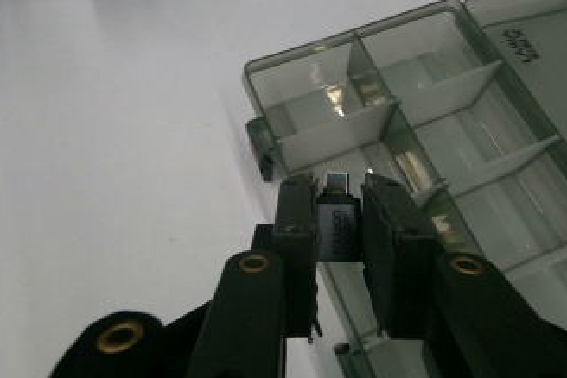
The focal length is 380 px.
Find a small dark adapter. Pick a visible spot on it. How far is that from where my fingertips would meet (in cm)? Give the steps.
Where the fingertips would meet: at (329, 197), depth: about 11.2 cm
Small dark adapter: at (337, 206), depth: about 8.5 cm
Ahead = object depth - fingertip depth = 8.5 - 11.2 = -2.7 cm
Right of the fingertips: about 0.0 cm
Down from the fingertips: about 0.0 cm
Total distance = sqrt(ahead^2 + right^2 + down^2) = sqrt((-2.7)^2 + 0.0^2 + 0.0^2) = 2.7 cm
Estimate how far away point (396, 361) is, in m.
0.180
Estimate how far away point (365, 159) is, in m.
0.219
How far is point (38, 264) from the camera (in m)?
0.202
